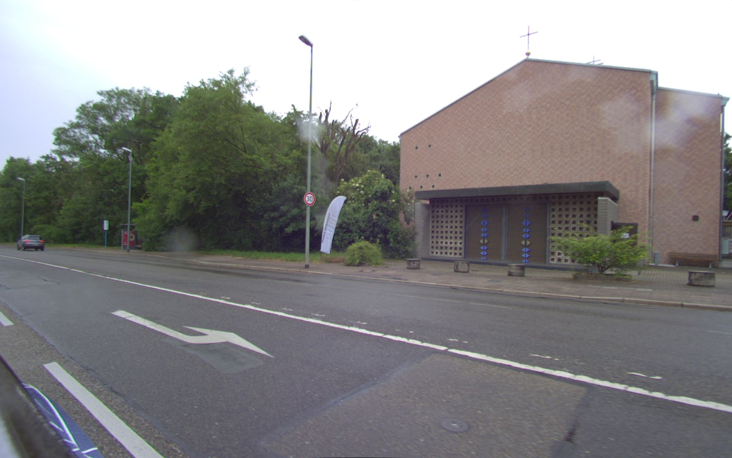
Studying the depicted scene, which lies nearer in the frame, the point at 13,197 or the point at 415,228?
the point at 415,228

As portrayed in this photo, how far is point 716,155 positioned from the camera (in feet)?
64.5

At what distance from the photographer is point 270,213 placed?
1020 inches

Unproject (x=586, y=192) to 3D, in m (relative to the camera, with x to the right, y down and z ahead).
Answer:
(10.65, -1.63, 17.91)

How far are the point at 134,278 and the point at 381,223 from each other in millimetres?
13200

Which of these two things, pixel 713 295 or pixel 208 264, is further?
pixel 208 264

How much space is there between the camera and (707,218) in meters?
19.8

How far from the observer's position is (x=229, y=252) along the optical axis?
2820cm

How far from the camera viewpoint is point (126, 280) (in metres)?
12.5

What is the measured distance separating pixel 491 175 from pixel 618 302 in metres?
16.2

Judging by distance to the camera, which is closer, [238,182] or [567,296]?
[567,296]

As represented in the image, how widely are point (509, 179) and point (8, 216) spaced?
85.4m

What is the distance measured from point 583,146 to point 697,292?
527 inches

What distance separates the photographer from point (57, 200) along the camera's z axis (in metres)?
62.8

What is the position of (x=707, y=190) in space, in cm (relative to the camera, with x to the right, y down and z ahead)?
(1812, -188, 1986)

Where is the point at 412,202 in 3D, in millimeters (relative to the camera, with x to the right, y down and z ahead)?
(3504, -1642, 25418)

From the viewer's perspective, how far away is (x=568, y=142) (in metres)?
21.7

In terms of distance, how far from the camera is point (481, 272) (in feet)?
52.4

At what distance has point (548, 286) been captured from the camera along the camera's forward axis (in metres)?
11.3

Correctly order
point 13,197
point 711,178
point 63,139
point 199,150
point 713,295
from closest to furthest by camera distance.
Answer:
point 713,295 → point 711,178 → point 199,150 → point 63,139 → point 13,197

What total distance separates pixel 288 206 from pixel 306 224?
71.8 inches

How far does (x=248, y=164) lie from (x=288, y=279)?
47.2ft

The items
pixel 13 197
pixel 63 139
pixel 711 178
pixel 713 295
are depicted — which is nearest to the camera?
pixel 713 295
